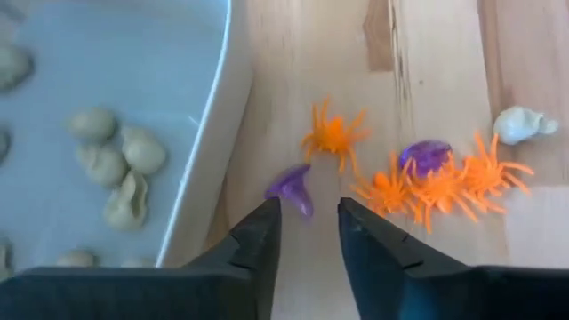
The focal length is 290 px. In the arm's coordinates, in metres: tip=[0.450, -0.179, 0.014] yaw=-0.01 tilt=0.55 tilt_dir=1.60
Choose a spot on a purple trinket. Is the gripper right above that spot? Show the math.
Purple trinket: pixel (293, 188)
Where the gripper would land: (310, 213)
Gap right in the picture ≈ -0.007 m
Gap up in the picture ≈ 0.011 m
Picture right, in the arm's axes = (cos(yaw), sin(yaw)) = (cos(-0.01), sin(-0.01)) = (1.000, -0.010)
Picture up, in the arm's axes = (-sin(yaw), cos(yaw)) = (0.010, 1.000)
Move = gap right × picture right + gap up × picture up = -0.007 × (1.000, -0.010) + 0.011 × (0.010, 1.000) = (-0.007, 0.011) m
Goal = tip + move = (0.450, -0.179) + (-0.007, 0.011) = (0.443, -0.168) m
Length of the move = √((-0.007)² + 0.011²) = 0.013 m
Lined up (within 0.02 m)? 0.013 < 0.02, so yes
